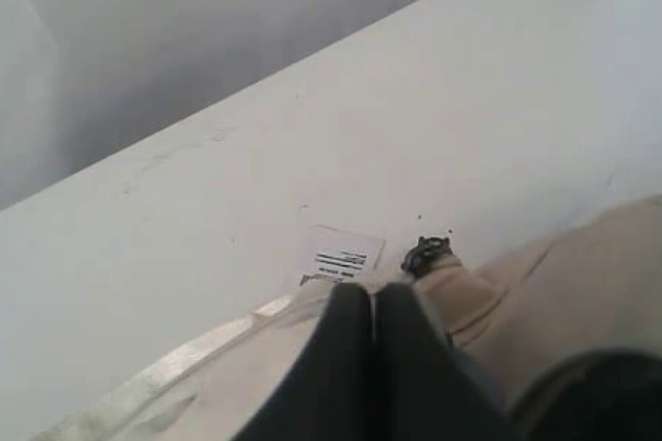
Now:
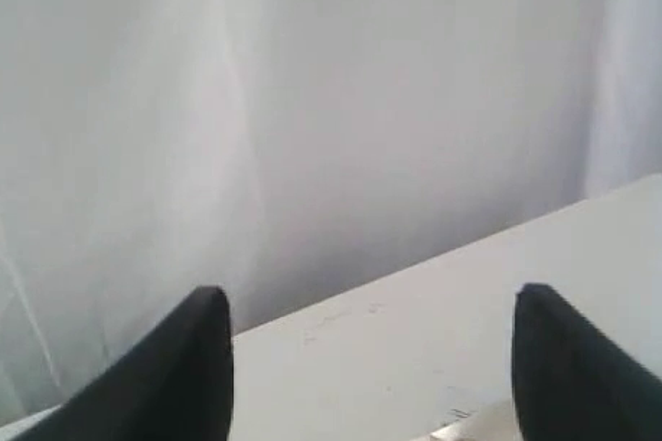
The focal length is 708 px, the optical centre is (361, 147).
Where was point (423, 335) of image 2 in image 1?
[285, 162]
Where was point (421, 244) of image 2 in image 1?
[295, 44]
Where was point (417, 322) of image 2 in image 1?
[279, 146]
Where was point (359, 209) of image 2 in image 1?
[191, 7]
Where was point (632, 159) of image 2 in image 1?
out of view
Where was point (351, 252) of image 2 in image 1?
[195, 67]
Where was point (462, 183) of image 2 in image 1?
out of view
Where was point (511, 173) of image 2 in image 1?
out of view
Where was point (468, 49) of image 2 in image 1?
out of view
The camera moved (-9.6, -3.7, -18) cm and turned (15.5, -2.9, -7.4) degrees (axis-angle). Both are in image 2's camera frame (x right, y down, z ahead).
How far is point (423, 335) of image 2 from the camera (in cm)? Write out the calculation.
Match in image 1: (285, 162)
Lens distortion: small
With the camera's turn undone = (285, 162) rotated by (-15.5, 2.9, 7.4) degrees = (305, 350)
Shift in x = 305 - 423 = -118 px
Pixels from centre = 305 - 361 = -56 px
Depth = (focal length · move right - pixels from centre · move ahead) / shift = (708 · (-9.6) - (-56) · (-18)) / (-118) = (-6796.8 - 1008) / (-118) = -7804.8 / (-118) = 66.1 cm
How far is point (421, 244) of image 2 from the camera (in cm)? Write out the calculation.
Match in image 1: (295, 44)
Lens distortion: small
With the camera's turn undone = (295, 44) rotated by (-15.5, 2.9, 7.4) degrees = (333, 231)
Shift in x = 333 - 421 = -88 px
Pixels from centre = 333 - 361 = -28 px
Depth = (focal length · move right - pixels from centre · move ahead) / shift = (708 · (-9.6) - (-28) · (-18)) / (-88) = (-6796.8 - 504) / (-88) = -7300.8 / (-88) = 83.0 cm
